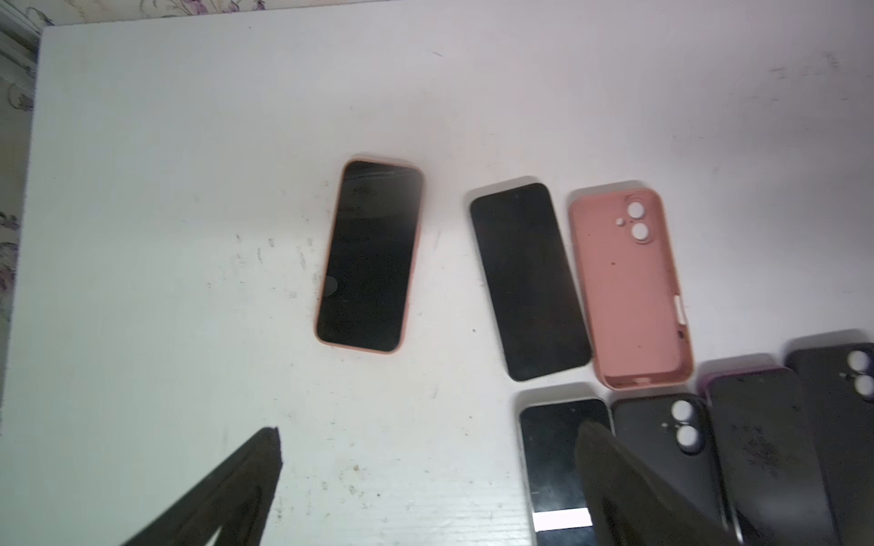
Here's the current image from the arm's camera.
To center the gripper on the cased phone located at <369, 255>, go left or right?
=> Left
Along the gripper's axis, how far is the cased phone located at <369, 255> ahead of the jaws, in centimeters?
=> Around 17.2 centimeters
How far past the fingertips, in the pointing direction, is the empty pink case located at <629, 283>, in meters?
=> Around 0.162 meters
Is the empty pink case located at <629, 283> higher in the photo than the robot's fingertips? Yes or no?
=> Yes
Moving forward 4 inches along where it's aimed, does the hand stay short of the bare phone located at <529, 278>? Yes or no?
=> Yes
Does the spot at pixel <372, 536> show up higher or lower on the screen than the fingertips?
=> Lower
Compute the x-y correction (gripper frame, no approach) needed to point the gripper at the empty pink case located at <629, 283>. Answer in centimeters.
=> Right by 16.6 centimeters, down by 3.7 centimeters
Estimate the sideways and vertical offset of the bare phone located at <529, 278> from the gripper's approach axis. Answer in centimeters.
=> Right by 8.1 centimeters, down by 3.2 centimeters
